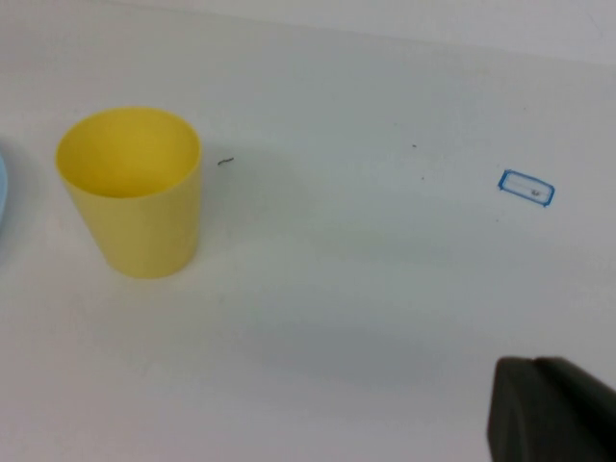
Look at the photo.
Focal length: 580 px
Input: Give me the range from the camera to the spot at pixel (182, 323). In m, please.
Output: 0.351
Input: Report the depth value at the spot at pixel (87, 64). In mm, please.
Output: 523
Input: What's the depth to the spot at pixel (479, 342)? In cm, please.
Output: 35.8
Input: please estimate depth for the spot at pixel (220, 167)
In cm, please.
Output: 44.5
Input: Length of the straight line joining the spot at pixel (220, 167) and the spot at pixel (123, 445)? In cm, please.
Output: 21.8
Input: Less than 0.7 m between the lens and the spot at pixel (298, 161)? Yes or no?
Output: yes
